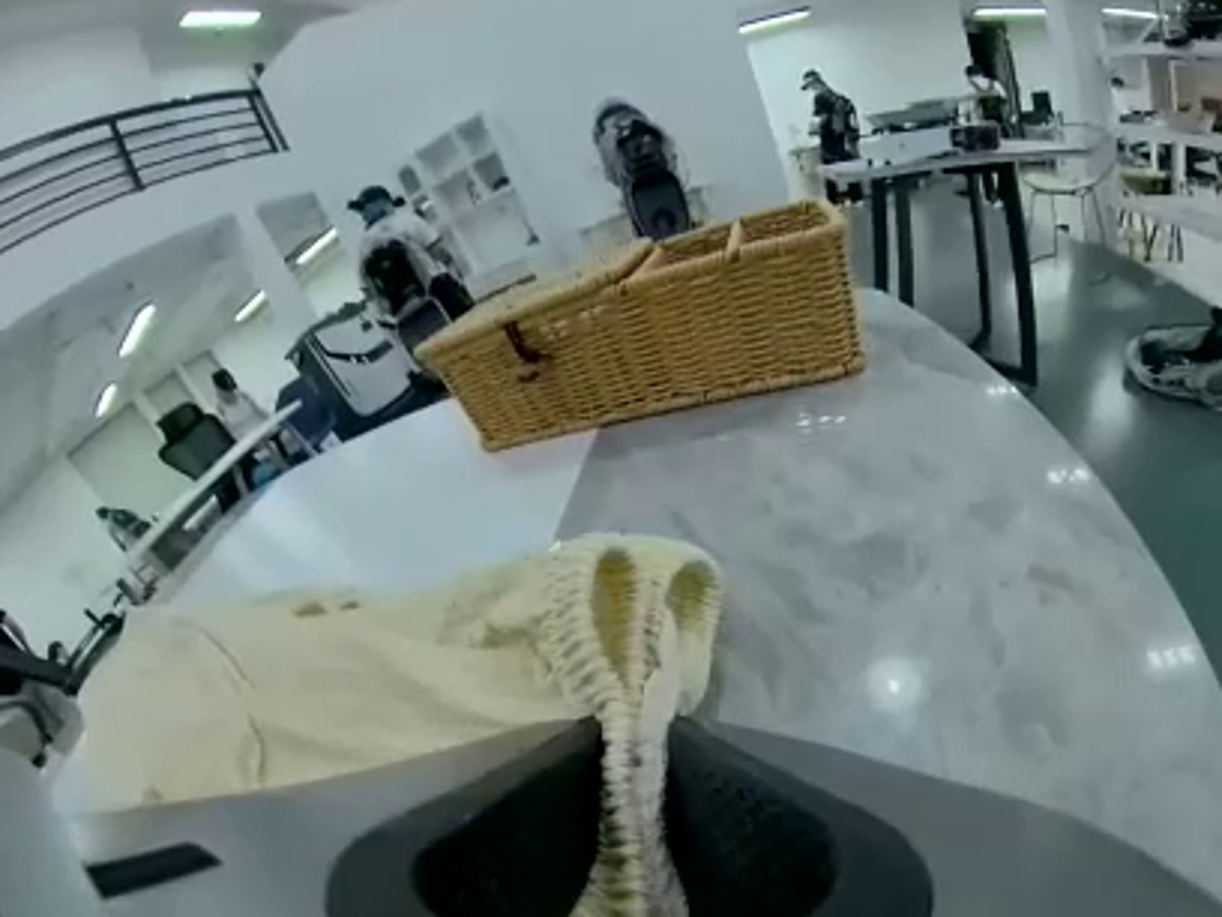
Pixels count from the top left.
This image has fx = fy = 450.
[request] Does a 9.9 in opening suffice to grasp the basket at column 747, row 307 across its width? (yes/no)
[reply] yes
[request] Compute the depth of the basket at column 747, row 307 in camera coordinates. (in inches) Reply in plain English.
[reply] 9.8 in or so.
